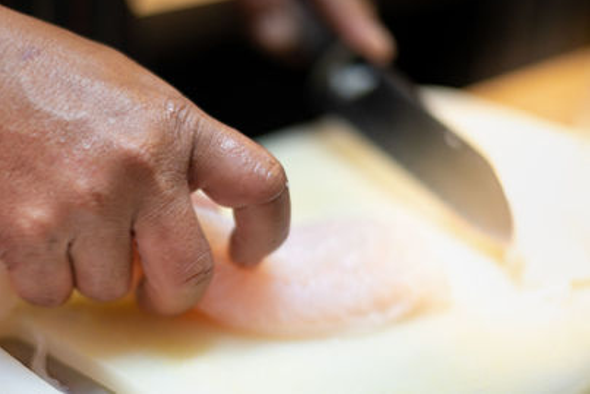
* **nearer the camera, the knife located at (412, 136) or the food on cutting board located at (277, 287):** The food on cutting board.
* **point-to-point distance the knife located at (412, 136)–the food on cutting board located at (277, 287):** 15 centimeters.
